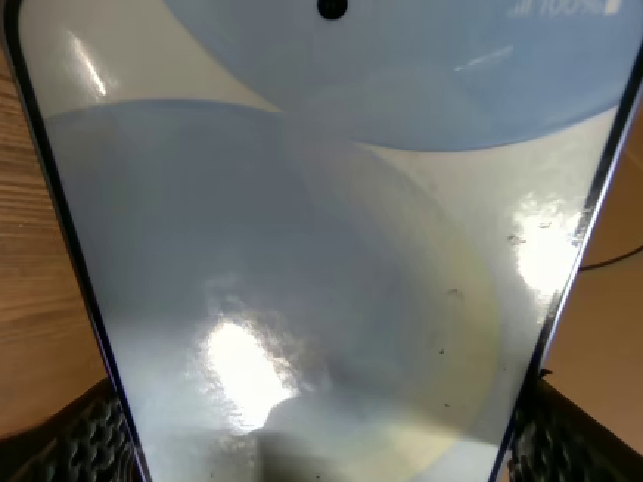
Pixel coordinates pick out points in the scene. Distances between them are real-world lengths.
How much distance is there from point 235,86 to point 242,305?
34 millimetres

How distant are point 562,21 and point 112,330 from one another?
76mm

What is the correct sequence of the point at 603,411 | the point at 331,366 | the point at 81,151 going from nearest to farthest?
the point at 81,151, the point at 331,366, the point at 603,411

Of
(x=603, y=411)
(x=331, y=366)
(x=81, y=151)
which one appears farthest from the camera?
(x=603, y=411)

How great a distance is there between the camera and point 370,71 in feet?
0.186

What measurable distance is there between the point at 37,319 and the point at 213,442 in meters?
0.195

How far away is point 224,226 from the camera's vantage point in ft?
0.221

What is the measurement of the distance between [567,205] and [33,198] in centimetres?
17.1

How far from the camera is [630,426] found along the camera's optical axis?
2.439ft

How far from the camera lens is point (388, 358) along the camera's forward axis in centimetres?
8.1

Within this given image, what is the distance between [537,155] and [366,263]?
2.7 cm

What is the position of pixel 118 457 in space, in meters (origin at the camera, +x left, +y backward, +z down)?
(0.041, -0.094, 0.043)

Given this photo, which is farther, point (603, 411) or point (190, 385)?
point (603, 411)

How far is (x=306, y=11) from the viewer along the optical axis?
5.3cm

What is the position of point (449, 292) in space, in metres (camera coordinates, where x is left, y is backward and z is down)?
(-0.019, -0.073, 0.008)

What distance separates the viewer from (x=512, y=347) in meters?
0.079

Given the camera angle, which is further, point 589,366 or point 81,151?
point 589,366

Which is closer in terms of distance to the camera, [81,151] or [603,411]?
[81,151]

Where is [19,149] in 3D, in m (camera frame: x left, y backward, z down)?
(0.096, -0.147, -0.029)

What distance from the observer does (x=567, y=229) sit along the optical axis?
0.222 feet

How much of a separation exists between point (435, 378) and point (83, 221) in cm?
6.1

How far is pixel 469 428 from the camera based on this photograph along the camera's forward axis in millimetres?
89

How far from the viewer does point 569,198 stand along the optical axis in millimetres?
65
